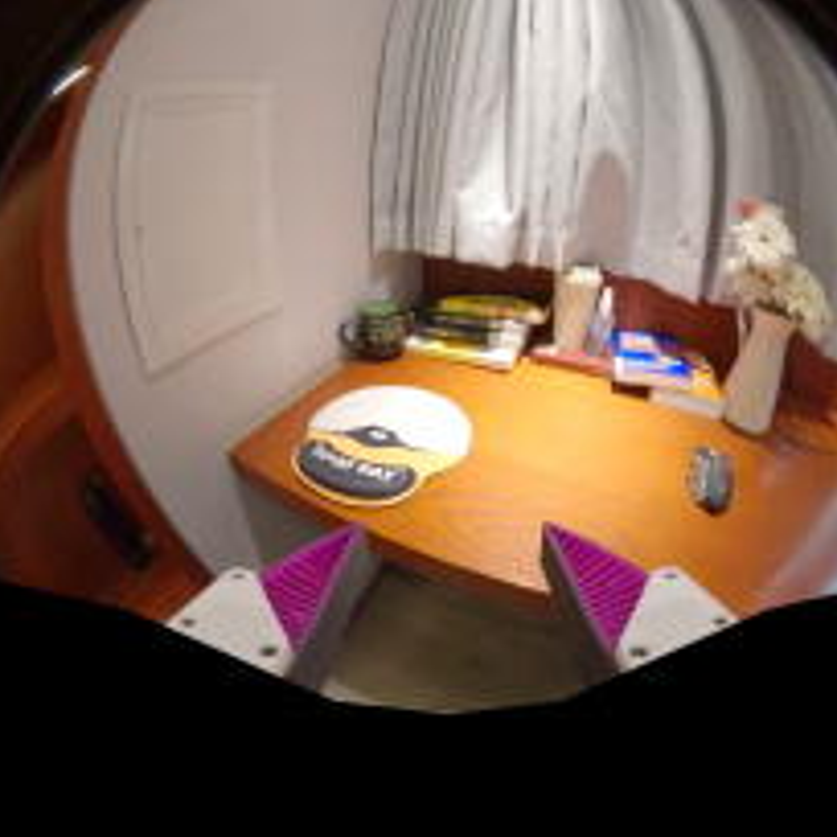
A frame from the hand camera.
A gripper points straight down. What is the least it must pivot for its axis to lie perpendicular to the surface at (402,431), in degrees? approximately 1 deg
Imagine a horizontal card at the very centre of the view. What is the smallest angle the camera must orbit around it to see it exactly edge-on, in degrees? approximately 36 deg
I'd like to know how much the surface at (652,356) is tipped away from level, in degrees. approximately 6 deg
